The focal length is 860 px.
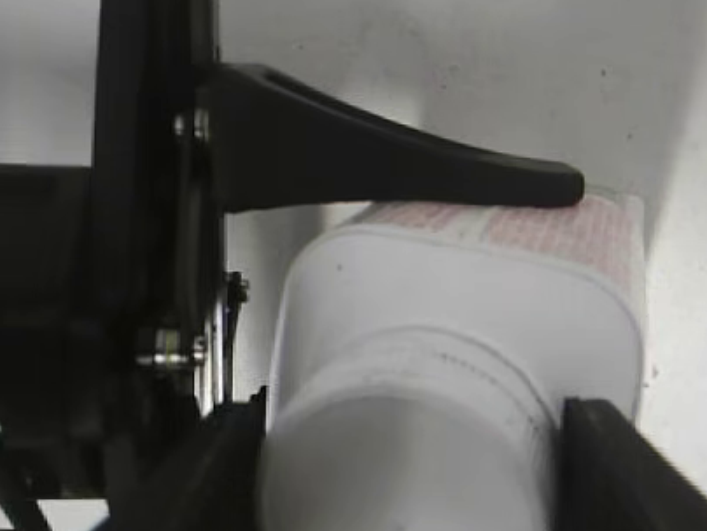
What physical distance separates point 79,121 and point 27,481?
12.2cm

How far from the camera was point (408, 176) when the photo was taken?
0.514 feet

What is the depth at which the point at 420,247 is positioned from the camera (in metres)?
0.126

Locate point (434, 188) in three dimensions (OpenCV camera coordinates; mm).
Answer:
(15, -14, 157)

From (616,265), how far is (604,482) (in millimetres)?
46

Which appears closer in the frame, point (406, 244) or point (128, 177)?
point (406, 244)

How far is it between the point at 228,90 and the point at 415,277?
50 mm

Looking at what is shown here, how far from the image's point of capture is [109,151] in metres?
0.151

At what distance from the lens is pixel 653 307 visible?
208mm

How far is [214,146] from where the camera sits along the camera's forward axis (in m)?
0.152

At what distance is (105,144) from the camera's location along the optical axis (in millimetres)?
152

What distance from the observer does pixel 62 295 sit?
142 millimetres

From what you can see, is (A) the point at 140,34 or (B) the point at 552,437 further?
(A) the point at 140,34

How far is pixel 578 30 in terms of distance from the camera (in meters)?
0.196

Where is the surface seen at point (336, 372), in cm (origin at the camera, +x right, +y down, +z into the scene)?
(-0.2, 1.3, 10.7)

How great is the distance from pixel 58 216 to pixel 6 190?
0.011 meters

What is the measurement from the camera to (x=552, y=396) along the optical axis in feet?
0.374

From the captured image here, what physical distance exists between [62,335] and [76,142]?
0.413 ft

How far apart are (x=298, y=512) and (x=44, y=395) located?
0.054 metres

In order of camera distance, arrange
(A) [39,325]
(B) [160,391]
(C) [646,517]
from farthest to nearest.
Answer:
(B) [160,391] → (A) [39,325] → (C) [646,517]

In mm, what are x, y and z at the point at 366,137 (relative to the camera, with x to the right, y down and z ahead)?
(2, -23, 154)

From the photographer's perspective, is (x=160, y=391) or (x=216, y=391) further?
(x=216, y=391)

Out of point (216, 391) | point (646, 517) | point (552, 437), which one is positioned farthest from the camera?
point (216, 391)
